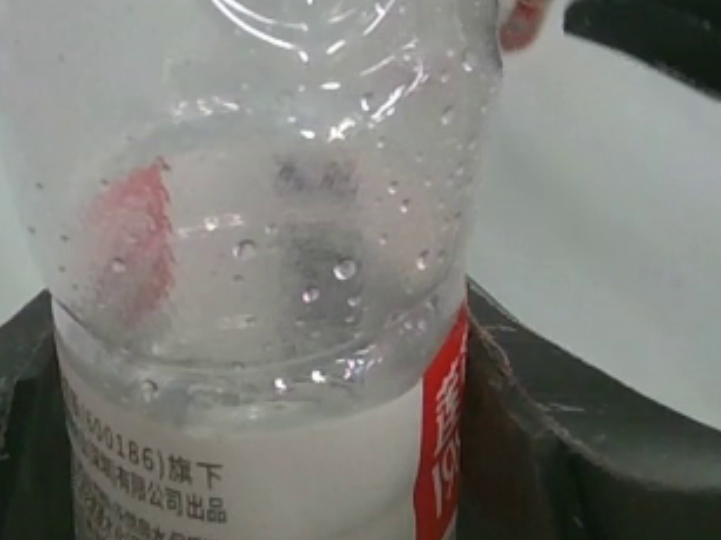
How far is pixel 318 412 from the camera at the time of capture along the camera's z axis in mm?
88

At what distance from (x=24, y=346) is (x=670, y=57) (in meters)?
0.308

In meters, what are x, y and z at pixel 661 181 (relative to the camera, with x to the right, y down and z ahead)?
(0.208, -0.063, 0.655)

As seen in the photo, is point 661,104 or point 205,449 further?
point 661,104

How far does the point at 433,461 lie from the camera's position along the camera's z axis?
99 millimetres

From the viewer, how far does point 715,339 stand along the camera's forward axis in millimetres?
597

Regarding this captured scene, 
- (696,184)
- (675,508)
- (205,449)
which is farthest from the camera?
(696,184)

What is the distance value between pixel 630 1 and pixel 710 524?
0.334 metres

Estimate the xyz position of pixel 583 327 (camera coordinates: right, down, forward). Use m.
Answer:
(0.135, 0.034, 0.582)

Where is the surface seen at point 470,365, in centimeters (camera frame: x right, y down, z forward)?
(1.2, 1.0, 10.2)

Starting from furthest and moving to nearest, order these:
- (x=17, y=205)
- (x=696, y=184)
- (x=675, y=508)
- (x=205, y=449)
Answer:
(x=696, y=184), (x=17, y=205), (x=205, y=449), (x=675, y=508)

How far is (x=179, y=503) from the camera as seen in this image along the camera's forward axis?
0.295 ft

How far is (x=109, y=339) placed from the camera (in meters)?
0.092

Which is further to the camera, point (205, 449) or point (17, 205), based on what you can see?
point (17, 205)

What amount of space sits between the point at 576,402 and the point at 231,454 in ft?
0.105

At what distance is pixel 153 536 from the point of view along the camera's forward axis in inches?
3.65

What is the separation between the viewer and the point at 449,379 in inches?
3.90

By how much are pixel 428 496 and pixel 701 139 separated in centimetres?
64.3

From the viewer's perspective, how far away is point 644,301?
0.600 meters

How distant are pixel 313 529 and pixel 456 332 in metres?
0.026

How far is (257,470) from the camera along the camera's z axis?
8.8cm

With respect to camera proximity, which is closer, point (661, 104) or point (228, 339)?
point (228, 339)
